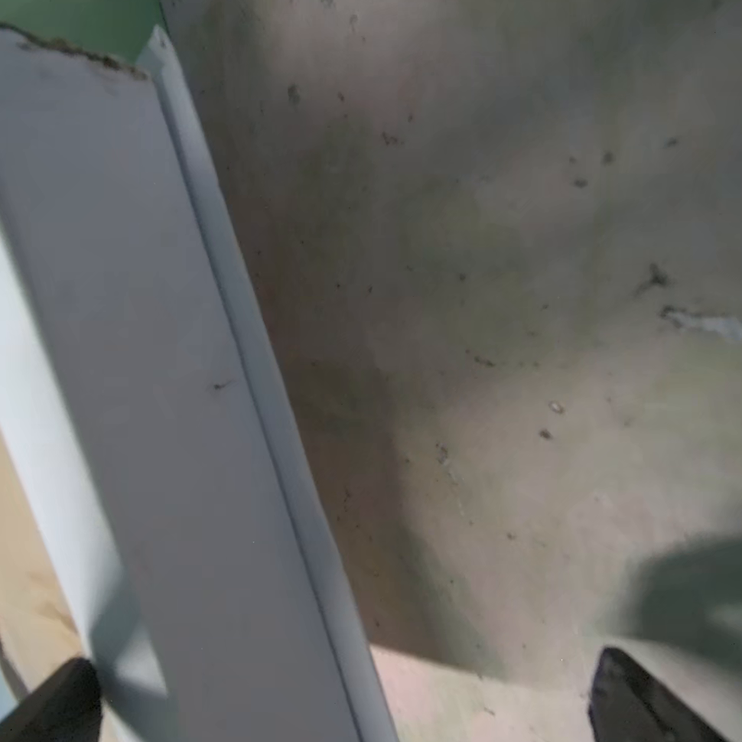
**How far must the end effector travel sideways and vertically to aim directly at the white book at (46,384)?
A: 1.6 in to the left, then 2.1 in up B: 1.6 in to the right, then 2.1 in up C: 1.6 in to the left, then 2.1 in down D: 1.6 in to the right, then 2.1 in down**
A

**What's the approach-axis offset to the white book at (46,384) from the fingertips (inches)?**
0.3 in

